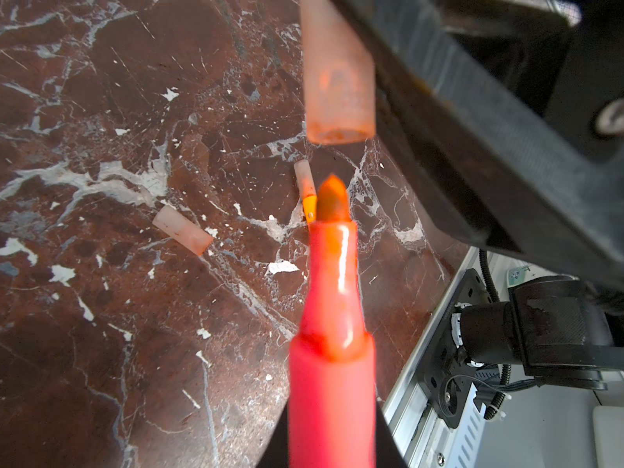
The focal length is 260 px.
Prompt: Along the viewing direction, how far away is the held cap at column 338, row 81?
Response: About 52 mm from the camera.

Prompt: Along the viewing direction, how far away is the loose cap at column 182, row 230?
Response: About 185 mm from the camera.

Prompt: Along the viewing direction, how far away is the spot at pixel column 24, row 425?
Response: About 135 mm from the camera.

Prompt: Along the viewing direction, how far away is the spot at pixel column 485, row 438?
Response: About 293 mm from the camera.

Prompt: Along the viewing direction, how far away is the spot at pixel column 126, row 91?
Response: About 204 mm from the camera.

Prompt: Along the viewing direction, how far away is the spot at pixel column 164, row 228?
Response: About 181 mm from the camera.

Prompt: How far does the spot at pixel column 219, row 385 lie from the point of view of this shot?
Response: The camera is 179 mm from the spot at pixel column 219, row 385.

